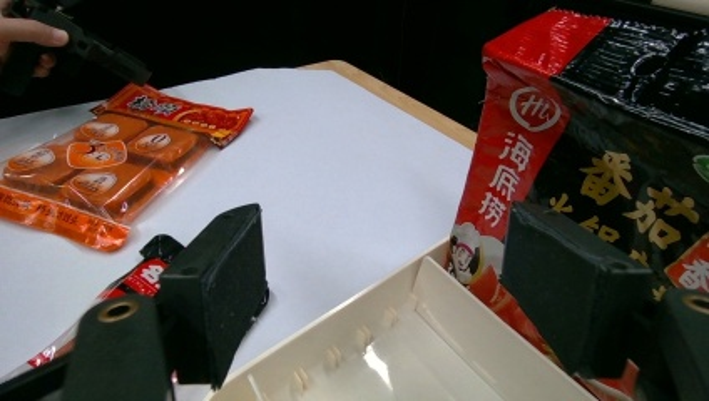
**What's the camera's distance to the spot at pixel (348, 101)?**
21.6in

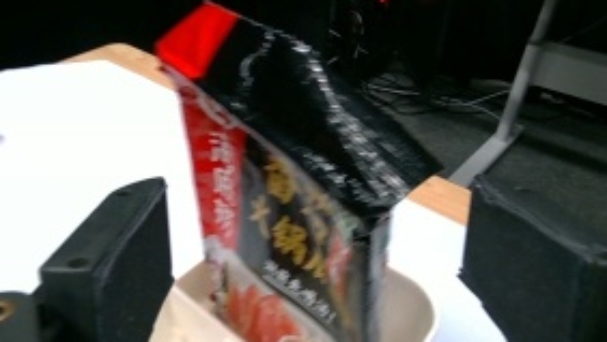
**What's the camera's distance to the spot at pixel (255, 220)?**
8.5in

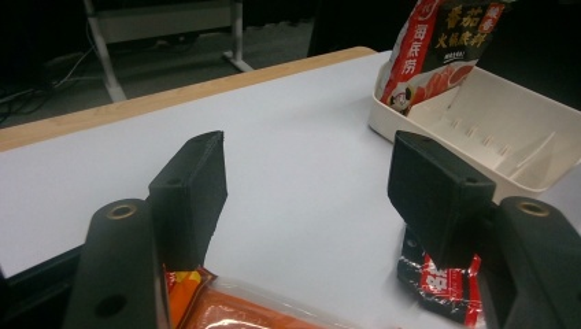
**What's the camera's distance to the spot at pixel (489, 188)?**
2.8in

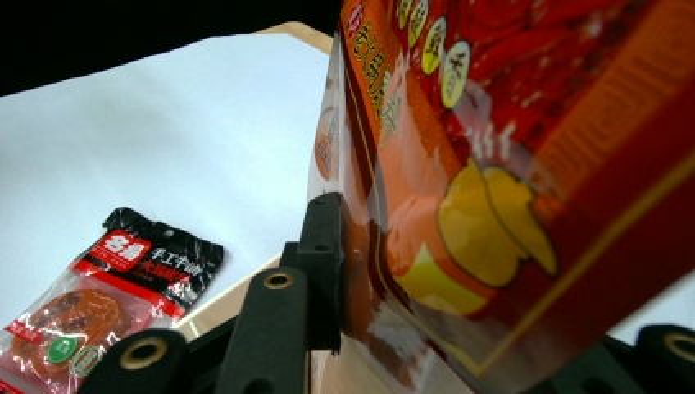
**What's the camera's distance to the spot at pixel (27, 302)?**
10.7in

